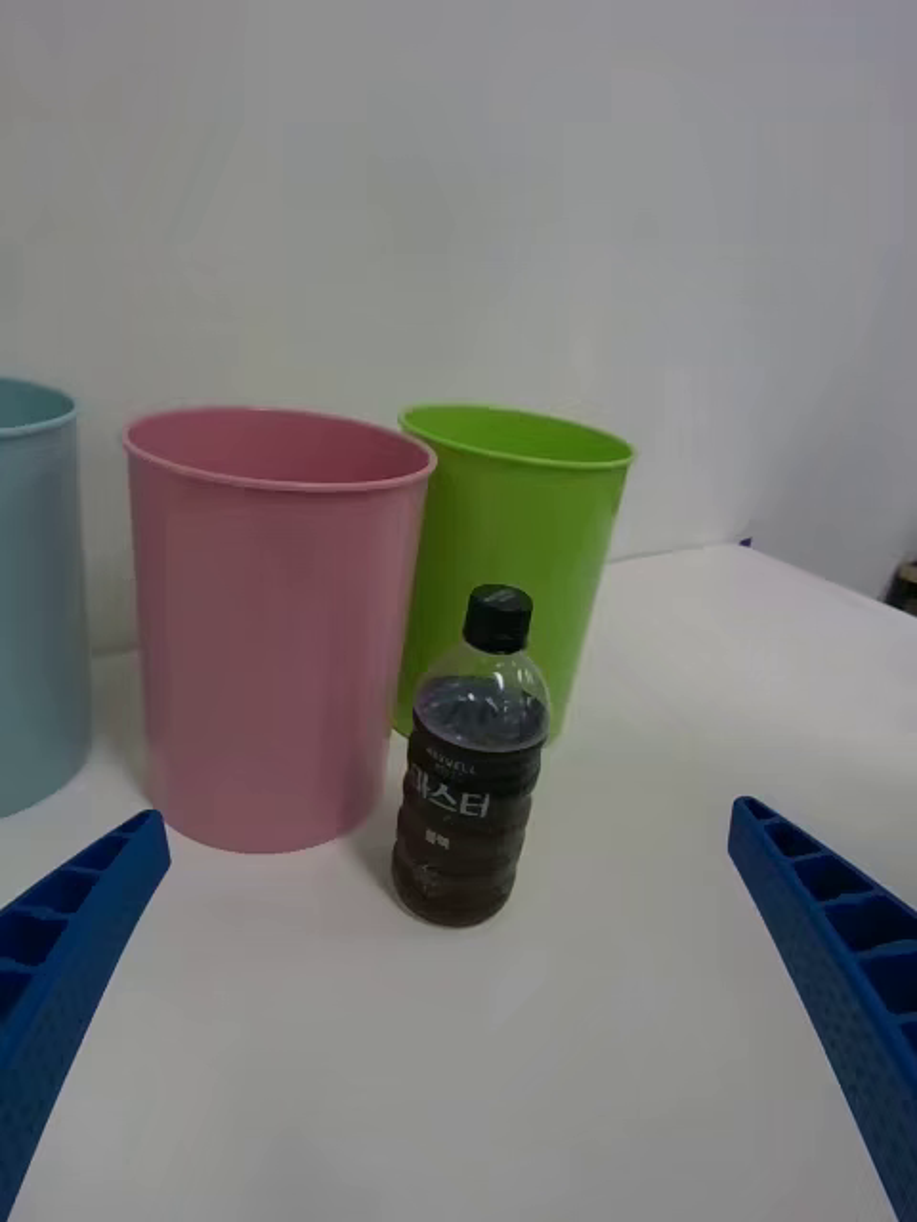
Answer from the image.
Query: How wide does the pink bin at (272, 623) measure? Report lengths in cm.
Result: Roughly 14.2 cm.
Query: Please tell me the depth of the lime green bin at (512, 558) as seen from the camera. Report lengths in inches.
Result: Roughly 18.6 in from the viewpoint.
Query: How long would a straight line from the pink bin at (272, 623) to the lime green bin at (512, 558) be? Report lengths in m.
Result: Looks like 0.170 m.
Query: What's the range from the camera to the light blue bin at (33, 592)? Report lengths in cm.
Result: Estimated at 39.0 cm.
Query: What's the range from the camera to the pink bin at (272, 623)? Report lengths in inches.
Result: Roughly 14.3 in.
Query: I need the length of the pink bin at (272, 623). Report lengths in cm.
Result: My estimate is 26.8 cm.
